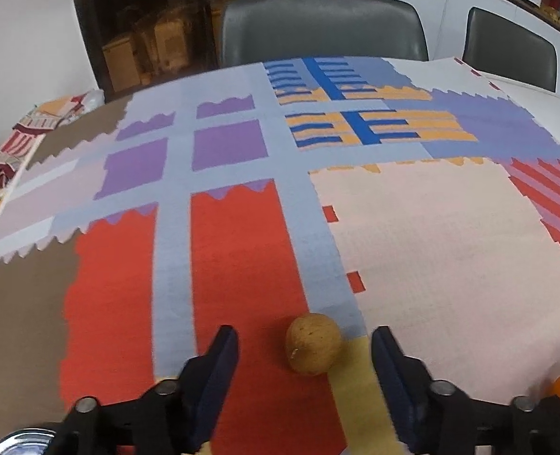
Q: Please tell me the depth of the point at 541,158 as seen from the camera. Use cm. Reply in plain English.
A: That's 23.3 cm.
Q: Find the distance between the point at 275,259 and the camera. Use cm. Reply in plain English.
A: 16.4 cm.
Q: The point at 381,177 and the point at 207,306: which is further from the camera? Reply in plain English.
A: It's the point at 381,177.
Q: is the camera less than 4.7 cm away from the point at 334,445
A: No.
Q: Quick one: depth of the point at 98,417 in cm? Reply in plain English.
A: 5.8 cm from the camera.
